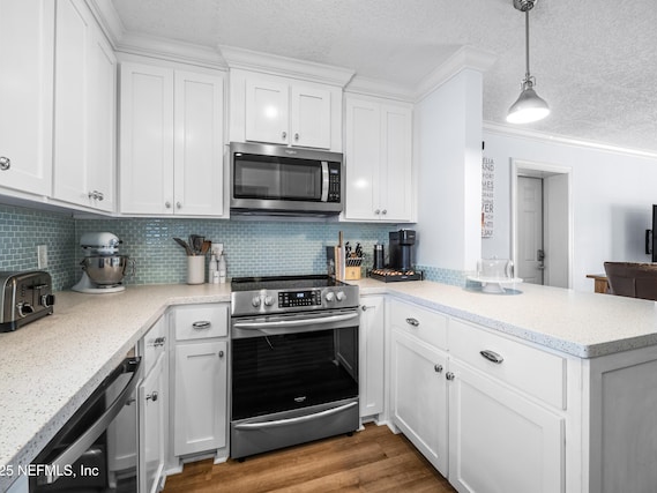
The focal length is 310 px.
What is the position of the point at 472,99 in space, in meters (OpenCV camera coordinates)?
(0.97, -0.98, 2.03)

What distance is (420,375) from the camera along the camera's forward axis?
5.59ft

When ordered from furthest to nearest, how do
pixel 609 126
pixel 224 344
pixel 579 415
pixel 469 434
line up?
pixel 609 126
pixel 224 344
pixel 469 434
pixel 579 415

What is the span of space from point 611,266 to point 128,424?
10.6 ft

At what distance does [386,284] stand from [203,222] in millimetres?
1398

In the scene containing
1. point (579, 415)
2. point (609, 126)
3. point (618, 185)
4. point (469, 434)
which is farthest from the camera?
point (618, 185)

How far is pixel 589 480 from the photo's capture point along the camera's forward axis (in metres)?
0.91

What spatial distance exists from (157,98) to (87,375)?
1.82m

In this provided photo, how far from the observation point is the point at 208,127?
208cm

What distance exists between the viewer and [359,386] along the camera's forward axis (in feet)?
6.51

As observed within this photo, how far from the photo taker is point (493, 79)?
7.64 ft

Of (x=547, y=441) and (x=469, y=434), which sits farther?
(x=469, y=434)

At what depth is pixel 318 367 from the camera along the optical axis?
1.87 meters

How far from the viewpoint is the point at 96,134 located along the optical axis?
5.39 ft

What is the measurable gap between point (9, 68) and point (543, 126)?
13.3ft

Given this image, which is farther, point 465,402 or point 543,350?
point 465,402

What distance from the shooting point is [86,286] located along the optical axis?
6.03ft

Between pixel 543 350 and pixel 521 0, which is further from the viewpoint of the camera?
pixel 521 0

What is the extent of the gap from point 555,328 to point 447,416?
0.73 m

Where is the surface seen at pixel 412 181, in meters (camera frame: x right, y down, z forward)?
(0.71, -0.54, 2.55)

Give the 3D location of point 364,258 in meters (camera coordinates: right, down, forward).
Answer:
(0.32, 0.10, 2.68)

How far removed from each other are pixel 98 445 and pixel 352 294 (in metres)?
1.35

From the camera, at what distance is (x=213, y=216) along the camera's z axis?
2094 millimetres
